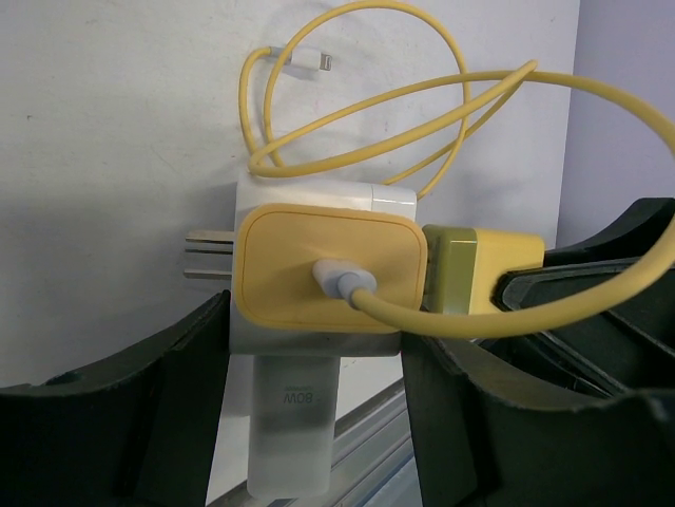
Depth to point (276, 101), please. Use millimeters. 190 mm
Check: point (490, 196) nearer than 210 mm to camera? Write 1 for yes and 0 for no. 0
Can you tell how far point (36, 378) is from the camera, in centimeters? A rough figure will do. 13 cm
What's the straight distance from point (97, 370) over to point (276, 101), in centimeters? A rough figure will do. 15 cm
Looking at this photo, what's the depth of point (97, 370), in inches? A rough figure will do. 3 in
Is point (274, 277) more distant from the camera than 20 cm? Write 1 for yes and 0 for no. 0
